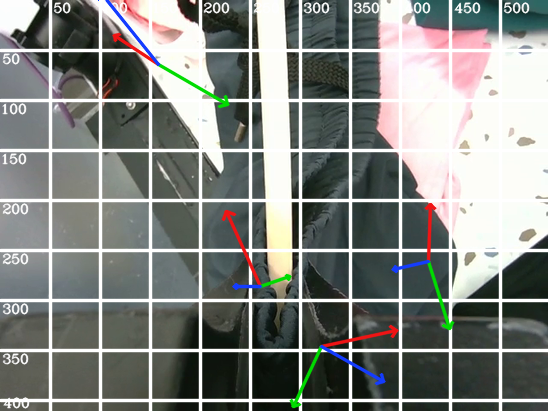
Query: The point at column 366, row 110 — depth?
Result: 6.4 inches
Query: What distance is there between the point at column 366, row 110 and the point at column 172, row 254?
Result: 15.7 inches
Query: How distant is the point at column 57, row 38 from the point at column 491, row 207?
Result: 22.2 inches
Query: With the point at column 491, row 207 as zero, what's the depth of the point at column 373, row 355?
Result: -15.0 inches
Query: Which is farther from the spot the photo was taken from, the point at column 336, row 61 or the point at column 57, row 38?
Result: the point at column 57, row 38
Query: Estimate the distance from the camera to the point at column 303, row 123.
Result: 6.0 inches
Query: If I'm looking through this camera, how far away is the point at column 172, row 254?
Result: 19.3 inches
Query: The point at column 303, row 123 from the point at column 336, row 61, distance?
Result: 1.3 inches
